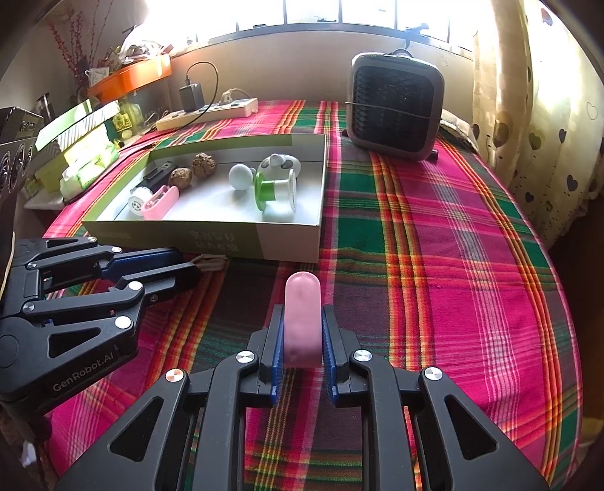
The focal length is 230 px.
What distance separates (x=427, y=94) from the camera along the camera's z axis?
180 millimetres

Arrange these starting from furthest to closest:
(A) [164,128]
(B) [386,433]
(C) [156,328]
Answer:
(A) [164,128] > (C) [156,328] > (B) [386,433]

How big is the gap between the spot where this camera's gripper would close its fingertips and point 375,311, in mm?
46

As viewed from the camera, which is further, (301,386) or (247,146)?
(247,146)

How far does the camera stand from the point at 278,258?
0.159 m

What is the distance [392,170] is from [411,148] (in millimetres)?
42

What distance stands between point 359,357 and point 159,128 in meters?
0.616

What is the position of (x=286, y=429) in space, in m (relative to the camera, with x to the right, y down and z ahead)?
(-0.007, 0.089, 0.094)

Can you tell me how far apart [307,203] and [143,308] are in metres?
0.153

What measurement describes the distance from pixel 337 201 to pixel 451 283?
120 mm

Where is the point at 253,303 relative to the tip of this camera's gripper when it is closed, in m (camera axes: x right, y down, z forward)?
(-0.030, -0.005, 0.014)

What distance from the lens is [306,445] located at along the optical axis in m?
0.087

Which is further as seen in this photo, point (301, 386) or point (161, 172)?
point (161, 172)

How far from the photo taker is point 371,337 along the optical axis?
0.125 m

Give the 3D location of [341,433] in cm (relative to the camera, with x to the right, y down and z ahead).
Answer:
(2.1, 9.1, 9.0)

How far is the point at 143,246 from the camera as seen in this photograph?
0.554 ft

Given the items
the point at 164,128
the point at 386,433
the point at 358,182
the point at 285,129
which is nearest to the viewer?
the point at 386,433

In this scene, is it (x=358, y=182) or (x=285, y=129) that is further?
(x=285, y=129)

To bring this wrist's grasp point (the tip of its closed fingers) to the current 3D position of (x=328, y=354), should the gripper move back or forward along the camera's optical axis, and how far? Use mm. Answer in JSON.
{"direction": "back", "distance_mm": 46}

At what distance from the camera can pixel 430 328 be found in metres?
0.123

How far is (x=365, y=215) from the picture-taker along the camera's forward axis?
190 millimetres

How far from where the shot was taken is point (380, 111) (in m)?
0.222

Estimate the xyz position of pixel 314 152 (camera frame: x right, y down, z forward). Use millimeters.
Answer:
(16, -111, 239)

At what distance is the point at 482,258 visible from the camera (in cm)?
15.5

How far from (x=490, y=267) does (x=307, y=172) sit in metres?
0.201

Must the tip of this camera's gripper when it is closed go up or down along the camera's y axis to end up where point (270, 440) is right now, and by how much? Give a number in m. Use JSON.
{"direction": "down", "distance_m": 0.058}

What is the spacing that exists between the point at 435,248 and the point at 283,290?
123 millimetres
